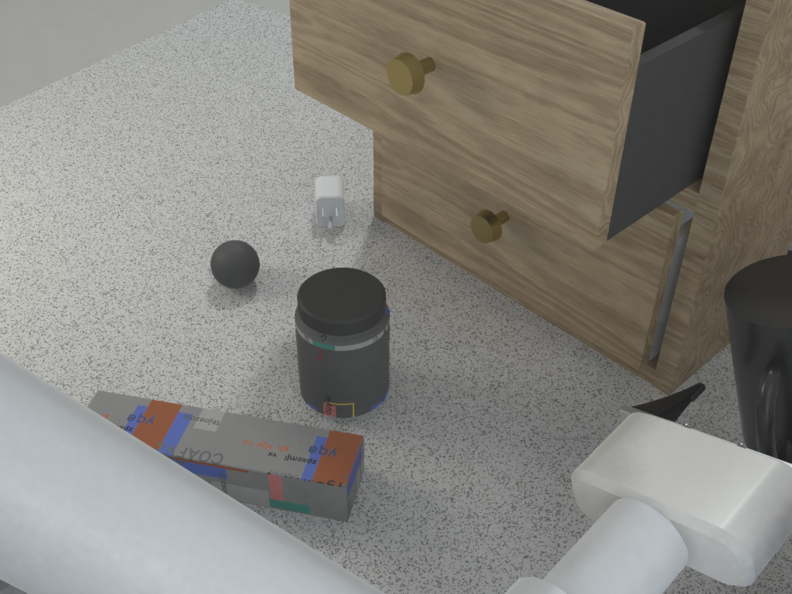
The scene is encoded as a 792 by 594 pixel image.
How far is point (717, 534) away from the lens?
47.8 cm

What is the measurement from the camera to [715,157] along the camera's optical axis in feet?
2.073

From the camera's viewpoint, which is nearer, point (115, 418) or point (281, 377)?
point (115, 418)

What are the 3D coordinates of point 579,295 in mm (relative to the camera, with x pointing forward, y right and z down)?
(766, 145, -2)

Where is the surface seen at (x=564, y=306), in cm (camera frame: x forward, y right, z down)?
(78.5, 13.7, 0.8)

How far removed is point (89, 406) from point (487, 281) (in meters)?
0.358

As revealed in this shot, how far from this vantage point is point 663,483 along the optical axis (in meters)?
0.512

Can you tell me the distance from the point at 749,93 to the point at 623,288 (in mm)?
184

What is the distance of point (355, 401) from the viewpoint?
0.720 meters

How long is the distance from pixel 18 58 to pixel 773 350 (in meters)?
2.532

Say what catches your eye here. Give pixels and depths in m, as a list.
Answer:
- mug [762, 353]: 0.553 m
- ball [234, 264]: 0.829 m

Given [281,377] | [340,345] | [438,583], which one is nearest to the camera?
[438,583]

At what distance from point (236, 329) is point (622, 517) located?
1.360ft

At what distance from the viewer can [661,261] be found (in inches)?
27.13

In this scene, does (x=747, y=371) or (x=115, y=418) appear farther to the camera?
(x=115, y=418)

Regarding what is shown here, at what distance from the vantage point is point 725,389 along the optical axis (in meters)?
0.765

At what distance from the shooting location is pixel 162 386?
76.2 centimetres

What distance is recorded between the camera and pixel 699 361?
2.539ft
